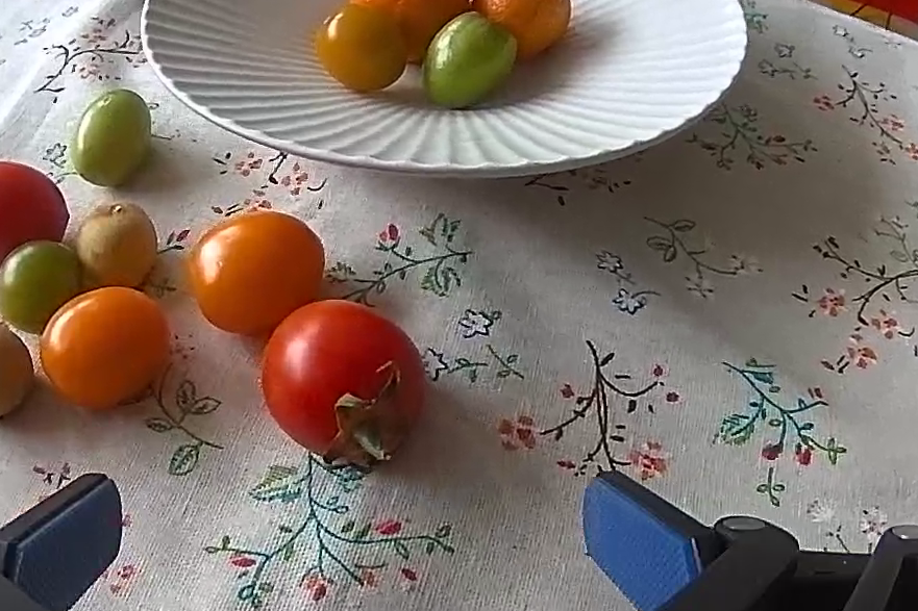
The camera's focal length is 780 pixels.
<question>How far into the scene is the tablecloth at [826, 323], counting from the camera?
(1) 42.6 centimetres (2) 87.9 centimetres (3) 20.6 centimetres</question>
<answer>3</answer>
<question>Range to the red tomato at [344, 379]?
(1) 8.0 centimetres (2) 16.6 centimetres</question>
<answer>2</answer>
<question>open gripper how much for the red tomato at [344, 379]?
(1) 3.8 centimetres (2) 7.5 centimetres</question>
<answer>1</answer>
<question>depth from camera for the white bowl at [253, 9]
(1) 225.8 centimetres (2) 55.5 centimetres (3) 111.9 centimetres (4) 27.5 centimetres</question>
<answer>4</answer>
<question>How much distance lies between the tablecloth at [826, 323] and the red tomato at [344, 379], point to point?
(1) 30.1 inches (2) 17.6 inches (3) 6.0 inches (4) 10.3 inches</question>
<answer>3</answer>
